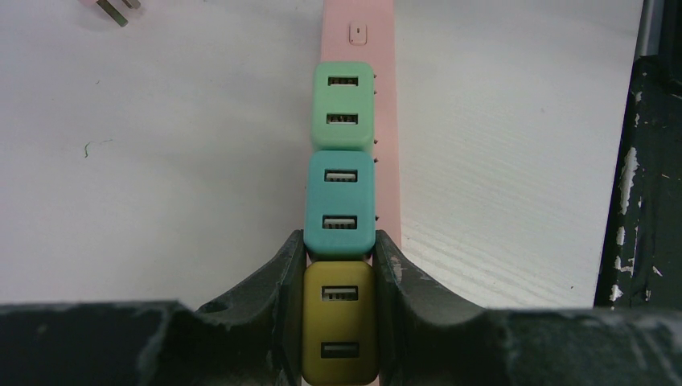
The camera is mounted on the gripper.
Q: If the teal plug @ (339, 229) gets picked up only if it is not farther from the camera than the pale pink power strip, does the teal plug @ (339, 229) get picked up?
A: yes
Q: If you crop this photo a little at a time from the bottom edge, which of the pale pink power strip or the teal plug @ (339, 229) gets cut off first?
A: the teal plug
